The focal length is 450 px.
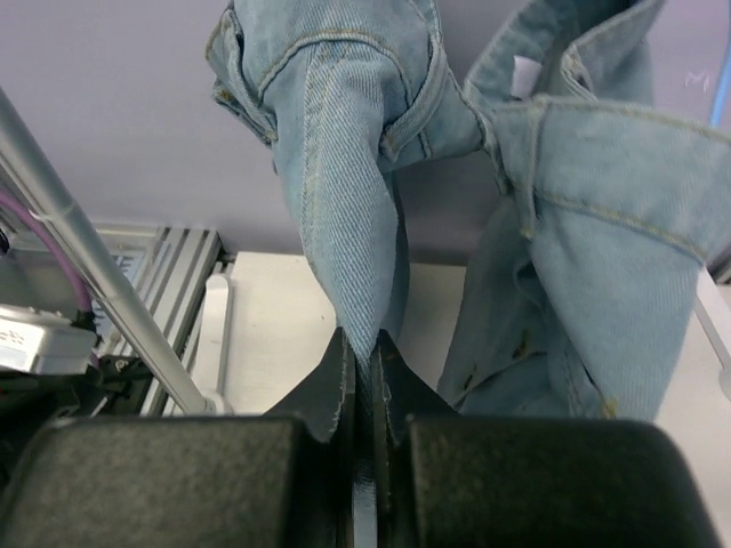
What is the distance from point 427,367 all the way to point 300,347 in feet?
0.512

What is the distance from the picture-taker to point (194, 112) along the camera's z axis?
49.6 centimetres

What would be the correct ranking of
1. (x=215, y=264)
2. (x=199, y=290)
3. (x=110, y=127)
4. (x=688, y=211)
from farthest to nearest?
1. (x=215, y=264)
2. (x=199, y=290)
3. (x=110, y=127)
4. (x=688, y=211)

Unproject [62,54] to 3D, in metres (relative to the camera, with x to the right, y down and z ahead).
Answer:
(-0.314, -0.229, 0.451)

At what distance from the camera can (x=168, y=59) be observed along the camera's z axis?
0.446 metres

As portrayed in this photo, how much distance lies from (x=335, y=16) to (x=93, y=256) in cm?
19.7

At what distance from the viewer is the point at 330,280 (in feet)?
0.430

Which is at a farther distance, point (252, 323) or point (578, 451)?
point (252, 323)

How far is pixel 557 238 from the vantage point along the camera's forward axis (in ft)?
0.626

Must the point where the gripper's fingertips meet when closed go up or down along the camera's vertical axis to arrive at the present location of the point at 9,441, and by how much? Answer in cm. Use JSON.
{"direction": "down", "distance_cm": 8.7}

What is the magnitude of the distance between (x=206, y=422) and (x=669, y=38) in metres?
0.499

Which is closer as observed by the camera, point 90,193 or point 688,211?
point 688,211

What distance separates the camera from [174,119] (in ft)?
1.658

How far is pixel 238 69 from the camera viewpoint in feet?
0.617

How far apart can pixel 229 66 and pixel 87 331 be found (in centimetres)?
17.3

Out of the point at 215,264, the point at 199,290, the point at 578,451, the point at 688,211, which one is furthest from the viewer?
the point at 215,264

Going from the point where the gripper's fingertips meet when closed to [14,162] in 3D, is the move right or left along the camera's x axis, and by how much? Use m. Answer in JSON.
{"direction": "left", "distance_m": 0.164}

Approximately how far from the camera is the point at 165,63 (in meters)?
0.449

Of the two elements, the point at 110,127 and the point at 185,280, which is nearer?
the point at 110,127

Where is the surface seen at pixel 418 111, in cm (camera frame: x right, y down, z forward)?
(1.9, -6.6, 17.7)

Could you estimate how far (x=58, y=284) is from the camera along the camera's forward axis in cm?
60.4

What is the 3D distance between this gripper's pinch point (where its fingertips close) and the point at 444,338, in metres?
0.426

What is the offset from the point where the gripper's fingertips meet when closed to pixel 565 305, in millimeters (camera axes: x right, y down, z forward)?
(84, -8, 37)

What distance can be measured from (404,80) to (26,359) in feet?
0.739

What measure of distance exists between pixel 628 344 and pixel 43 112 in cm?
62.5

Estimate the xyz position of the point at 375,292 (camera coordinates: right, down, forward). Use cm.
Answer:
(0.1, 0.4, 12.9)

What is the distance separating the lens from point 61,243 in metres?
0.248
